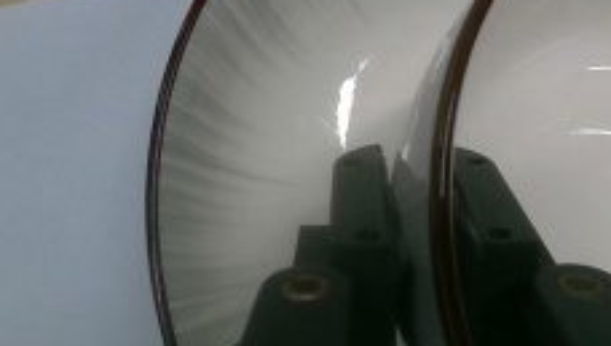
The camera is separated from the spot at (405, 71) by 0.142 meters.
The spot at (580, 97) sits 0.114 meters from the camera.
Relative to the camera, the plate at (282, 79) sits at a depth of 0.129 meters.
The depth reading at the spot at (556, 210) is 0.121 meters.
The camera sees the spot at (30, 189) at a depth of 0.131 meters.
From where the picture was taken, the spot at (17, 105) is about 0.134 meters away.
